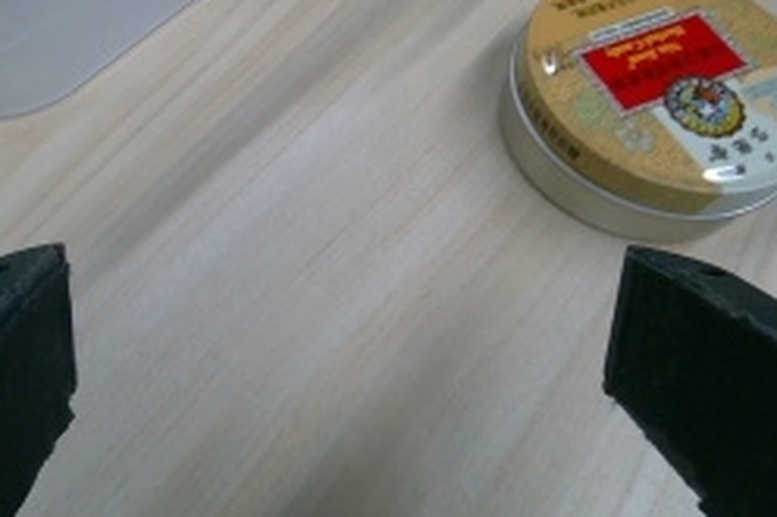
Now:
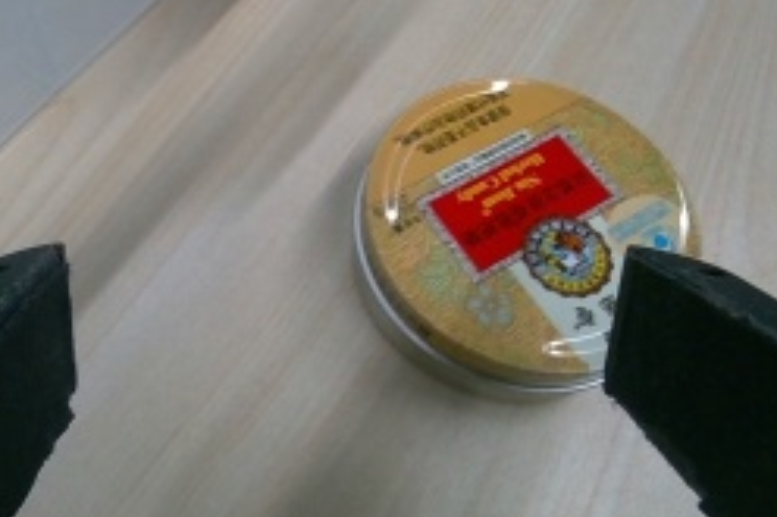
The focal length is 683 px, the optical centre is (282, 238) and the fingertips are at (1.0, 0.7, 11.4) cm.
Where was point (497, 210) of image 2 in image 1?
[641, 66]
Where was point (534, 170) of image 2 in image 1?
[675, 39]
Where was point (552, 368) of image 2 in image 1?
[689, 186]
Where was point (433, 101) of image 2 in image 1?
out of view
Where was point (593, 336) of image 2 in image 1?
[725, 170]
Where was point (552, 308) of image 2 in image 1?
[689, 143]
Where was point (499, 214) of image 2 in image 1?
[643, 69]
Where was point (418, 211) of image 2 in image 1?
[571, 59]
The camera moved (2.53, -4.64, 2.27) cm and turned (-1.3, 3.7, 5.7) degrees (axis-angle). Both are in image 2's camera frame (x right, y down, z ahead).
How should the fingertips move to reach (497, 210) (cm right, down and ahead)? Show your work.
In image 1: (641, 66)
Lens distortion: small
Without the rotation = (641, 66) rotated by (1.3, -3.7, -5.7) degrees = (570, 23)
Disparity in y = 23 - 210 = -187 px
Pixels from centre = 23 - 238 = -215 px
Depth = (focal length * move down - pixels from centre * move ahead) / disparity = (683 * (-4.64) - (-215) * 2.27) / (-187) = (-3169.12 - (-488.05)) / (-187) = -2681.07 / (-187) = 14.3 cm
Right of the camera = (x - centre x) * depth / focal length = (497 - 282) * 14.3 / 683 = 4.5 cm
Down from the camera = (y - centre y) * depth / focal length = (210 - 238) * 14.3 / 683 = -0.6 cm
Offset = (right, down, depth) - fingertips = (4.5, -0.6, 14.3) - (1.0, 0.7, 11.4) = (3.5, -1.3, 2.9) cm
Would the fingertips close on that exact spot? no
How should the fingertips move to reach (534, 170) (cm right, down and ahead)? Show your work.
In image 1: (675, 39)
Lens distortion: small
Without the rotation = (675, 39) rotated by (1.3, -3.7, -5.7) degrees = (599, -6)
Disparity in y = -6 - 170 = -176 px
Pixels from centre = -6 - 238 = -244 px
Depth = (focal length * move down - pixels from centre * move ahead) / disparity = (683 * (-4.64) - (-244) * 2.27) / (-176) = (-3169.12 - (-553.88)) / (-176) = -2615.24 / (-176) = 14.9 cm
Right of the camera = (x - centre x) * depth / focal length = (534 - 282) * 14.9 / 683 = 5.5 cm
Down from the camera = (y - centre y) * depth / focal length = (170 - 238) * 14.9 / 683 = -1.5 cm
Offset = (right, down, depth) - fingertips = (5.5, -1.5, 14.9) - (1.0, 0.7, 11.4) = (4.5, -2.2, 3.5) cm
Would the fingertips close on that exact spot? no
